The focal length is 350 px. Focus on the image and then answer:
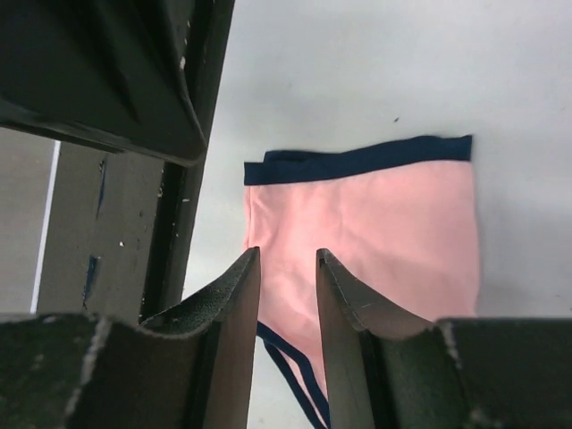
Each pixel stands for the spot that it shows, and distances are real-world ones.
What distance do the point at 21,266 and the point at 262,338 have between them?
25.9 centimetres

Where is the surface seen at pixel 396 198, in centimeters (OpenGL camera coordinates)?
(6.7, 1.1, -22.0)

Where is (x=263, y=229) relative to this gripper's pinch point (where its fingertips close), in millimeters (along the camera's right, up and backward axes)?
(-18, 8, -102)

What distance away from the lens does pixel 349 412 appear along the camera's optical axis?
7.6 centimetres

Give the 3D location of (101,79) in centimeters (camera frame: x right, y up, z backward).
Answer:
(-6.3, 4.6, -11.5)

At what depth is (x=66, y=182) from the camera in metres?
0.314

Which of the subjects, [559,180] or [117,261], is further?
[117,261]

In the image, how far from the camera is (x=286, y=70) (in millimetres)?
247

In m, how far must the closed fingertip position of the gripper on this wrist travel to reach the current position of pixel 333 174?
0.098

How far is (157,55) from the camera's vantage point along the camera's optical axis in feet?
0.423

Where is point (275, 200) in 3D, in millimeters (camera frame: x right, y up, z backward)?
(-10, 11, -248)

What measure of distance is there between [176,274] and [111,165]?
0.357 feet

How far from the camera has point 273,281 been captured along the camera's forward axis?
0.813 feet

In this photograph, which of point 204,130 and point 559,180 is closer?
point 559,180

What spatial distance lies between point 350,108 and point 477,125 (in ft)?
0.254

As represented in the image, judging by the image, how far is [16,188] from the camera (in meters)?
0.340

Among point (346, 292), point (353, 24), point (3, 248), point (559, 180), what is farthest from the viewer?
point (3, 248)

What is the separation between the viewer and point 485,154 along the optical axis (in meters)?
0.203

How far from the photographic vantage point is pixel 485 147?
0.203 meters

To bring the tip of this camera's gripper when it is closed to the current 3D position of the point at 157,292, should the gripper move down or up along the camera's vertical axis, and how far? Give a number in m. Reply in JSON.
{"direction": "down", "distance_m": 0.047}

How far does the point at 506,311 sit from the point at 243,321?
172 mm

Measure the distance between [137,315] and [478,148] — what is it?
0.281m

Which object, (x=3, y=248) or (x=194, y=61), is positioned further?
(x=3, y=248)

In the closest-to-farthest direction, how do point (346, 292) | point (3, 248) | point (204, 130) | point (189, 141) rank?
1. point (346, 292)
2. point (189, 141)
3. point (204, 130)
4. point (3, 248)

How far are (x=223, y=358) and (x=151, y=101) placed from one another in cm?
10.4

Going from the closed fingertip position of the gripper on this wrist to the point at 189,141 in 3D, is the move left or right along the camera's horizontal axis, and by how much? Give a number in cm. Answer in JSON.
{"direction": "left", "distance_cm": 4.3}

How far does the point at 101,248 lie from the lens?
0.300 meters
